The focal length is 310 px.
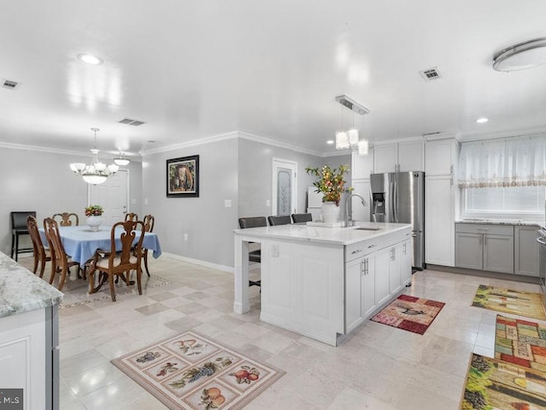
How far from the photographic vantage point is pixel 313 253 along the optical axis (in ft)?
8.82

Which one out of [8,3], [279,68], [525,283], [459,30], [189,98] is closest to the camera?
[8,3]

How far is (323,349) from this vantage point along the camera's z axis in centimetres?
251

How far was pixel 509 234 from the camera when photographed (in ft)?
15.8

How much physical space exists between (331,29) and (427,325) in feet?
9.10

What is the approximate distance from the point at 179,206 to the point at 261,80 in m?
3.85

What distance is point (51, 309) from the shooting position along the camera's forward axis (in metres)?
1.09

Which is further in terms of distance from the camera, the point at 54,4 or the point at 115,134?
the point at 115,134

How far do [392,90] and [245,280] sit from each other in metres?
2.54

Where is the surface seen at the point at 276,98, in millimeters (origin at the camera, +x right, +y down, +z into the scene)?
(40, -1212, 3491)

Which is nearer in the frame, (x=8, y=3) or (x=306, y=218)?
(x=8, y=3)

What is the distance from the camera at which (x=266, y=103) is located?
366 centimetres

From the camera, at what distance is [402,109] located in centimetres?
393

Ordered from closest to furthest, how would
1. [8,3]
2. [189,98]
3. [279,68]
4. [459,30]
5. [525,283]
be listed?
[8,3] < [459,30] < [279,68] < [189,98] < [525,283]

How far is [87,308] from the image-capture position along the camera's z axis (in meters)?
3.35

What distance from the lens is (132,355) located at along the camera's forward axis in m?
2.36

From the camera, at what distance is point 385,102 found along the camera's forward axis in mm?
3624

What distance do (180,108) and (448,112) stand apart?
3439 millimetres

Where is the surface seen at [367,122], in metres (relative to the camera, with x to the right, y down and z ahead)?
(1.38, -1.21, 4.55)

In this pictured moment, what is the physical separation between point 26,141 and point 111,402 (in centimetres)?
610

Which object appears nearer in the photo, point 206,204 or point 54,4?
point 54,4

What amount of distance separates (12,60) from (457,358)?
14.1ft

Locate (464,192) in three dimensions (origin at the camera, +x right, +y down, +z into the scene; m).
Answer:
(3.46, -0.23, 5.66)
